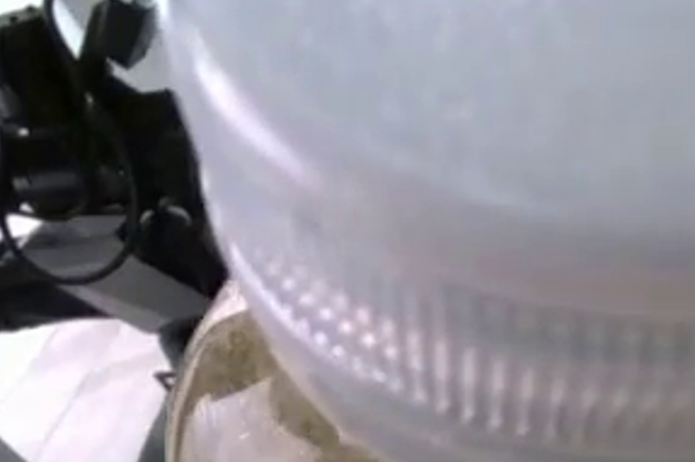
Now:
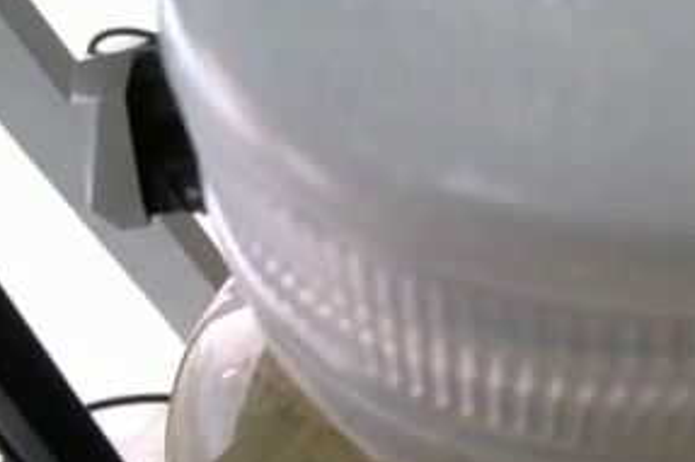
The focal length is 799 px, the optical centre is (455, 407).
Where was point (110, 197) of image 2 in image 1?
out of view
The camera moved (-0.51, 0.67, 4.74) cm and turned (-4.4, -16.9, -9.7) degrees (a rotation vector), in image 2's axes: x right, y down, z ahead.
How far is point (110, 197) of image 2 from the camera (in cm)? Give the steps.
Same point in image 1: out of view, so can't triangulate
Depth ≈ 53.7 cm
